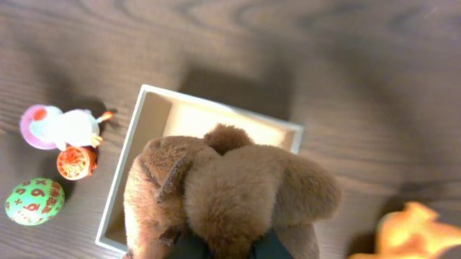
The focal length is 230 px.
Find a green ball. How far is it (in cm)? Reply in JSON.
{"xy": [34, 203], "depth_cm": 31.2}
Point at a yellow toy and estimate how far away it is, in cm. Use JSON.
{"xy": [415, 237], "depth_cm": 26.6}
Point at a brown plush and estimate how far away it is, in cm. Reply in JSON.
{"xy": [218, 185], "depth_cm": 7.6}
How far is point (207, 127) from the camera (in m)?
0.359
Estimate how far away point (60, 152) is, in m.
0.352
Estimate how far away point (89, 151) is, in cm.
36.2
